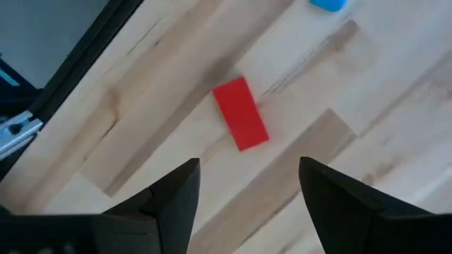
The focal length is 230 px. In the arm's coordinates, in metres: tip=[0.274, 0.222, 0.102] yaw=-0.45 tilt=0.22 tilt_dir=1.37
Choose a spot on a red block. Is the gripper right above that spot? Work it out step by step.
Red block: at (240, 113)
Where the gripper would land: (248, 132)
Gap right in the picture: about -0.007 m
Gap up in the picture: about 0.017 m
Picture right, in the arm's axes = (cos(yaw), sin(yaw)) = (cos(-0.45), sin(-0.45)) = (0.900, -0.435)
Picture up, in the arm's axes = (-sin(yaw), cos(yaw)) = (0.435, 0.900)
Move = gap right * picture right + gap up * picture up = -0.007 * (0.900, -0.435) + 0.017 * (0.435, 0.900) = (0.001, 0.018) m
Goal = tip + move = (0.274, 0.222) + (0.001, 0.018) = (0.275, 0.240) m
Length of the move = sqrt(0.001^2 + 0.018^2) = 0.018 m
Lined up (within 0.02 m)? 0.018 < 0.02, so yes
